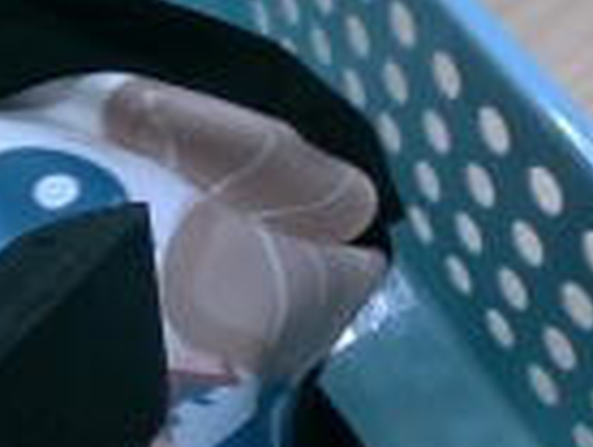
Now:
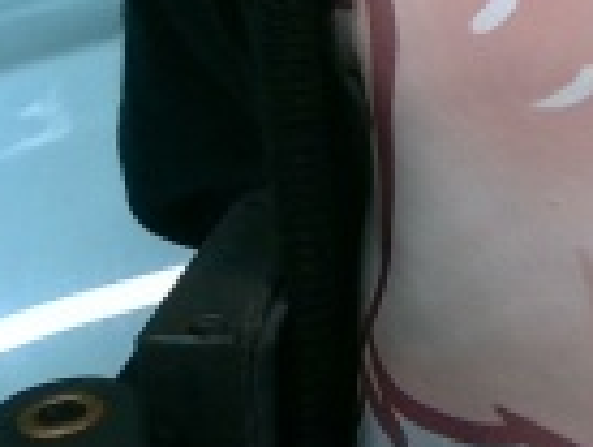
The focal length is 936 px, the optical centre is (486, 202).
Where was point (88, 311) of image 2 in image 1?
out of view
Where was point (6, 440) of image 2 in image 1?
on the gripper
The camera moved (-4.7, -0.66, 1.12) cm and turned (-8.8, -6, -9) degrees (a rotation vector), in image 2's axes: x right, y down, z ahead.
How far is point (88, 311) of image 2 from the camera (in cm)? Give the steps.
Same point in image 1: out of view, so can't triangulate
Estimated depth ~ 18.4 cm
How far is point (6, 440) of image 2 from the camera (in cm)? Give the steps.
Same point in image 1: it moves with the camera, so can't triangulate
Estimated depth ~ 6.6 cm
